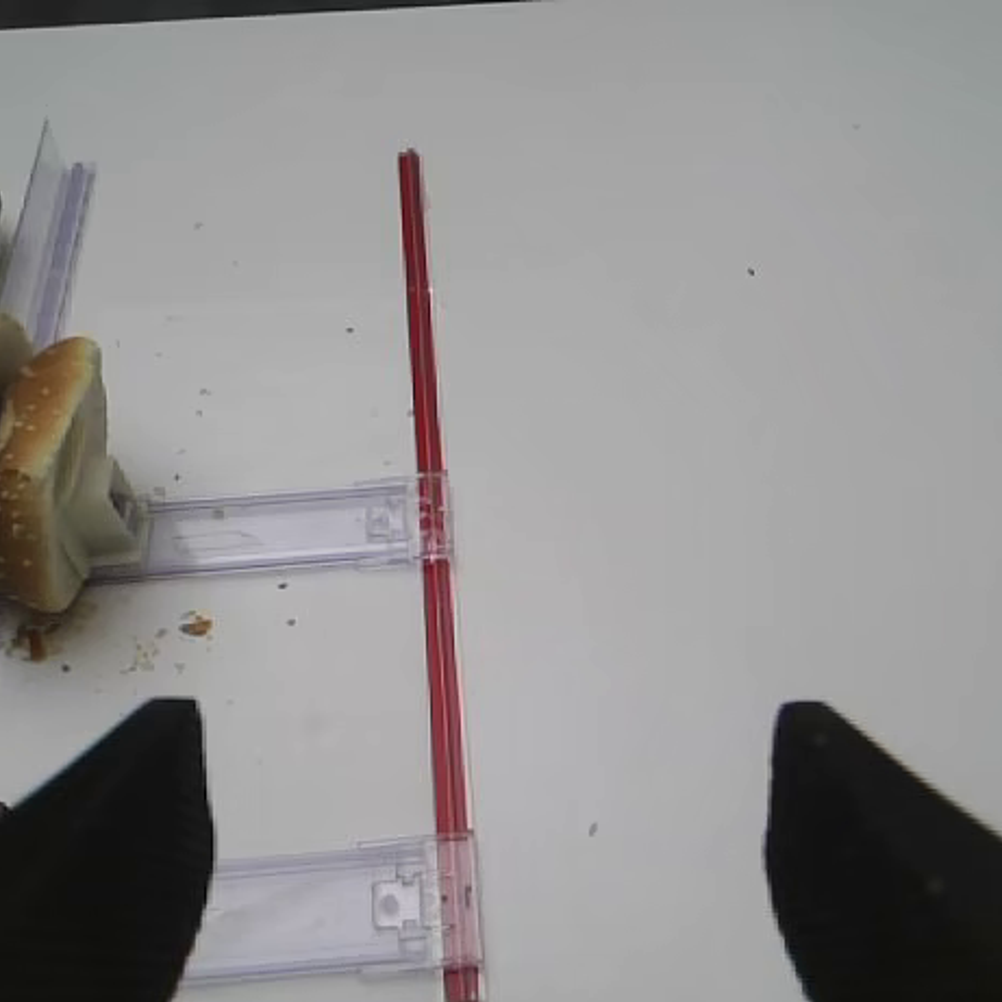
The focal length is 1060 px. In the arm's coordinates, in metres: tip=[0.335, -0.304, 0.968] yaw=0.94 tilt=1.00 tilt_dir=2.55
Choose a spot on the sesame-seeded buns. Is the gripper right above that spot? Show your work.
Sesame-seeded buns: at (3, 461)
Going straight down, the gripper lands: below the image
Offset right in the image ≈ -0.133 m
Offset up in the image ≈ 0.127 m
Image right, in the arm's axes = (cos(yaw), sin(yaw)) = (cos(0.94), sin(0.94)) = (0.590, 0.808)
Image up, in the arm's axes = (-sin(yaw), cos(yaw)) = (-0.808, 0.590)
Move = offset right × image right + offset up × image up = -0.133 × (0.590, 0.808) + 0.127 × (-0.808, 0.590) = (-0.181, -0.033) m
Target = tip + move = (0.335, -0.304) + (-0.181, -0.033) = (0.154, -0.337) m
Length of the move = √((-0.181)² + (-0.033)²) = 0.184 m
Lined up (within 0.02 m)? 0.184 ≥ 0.02, so no
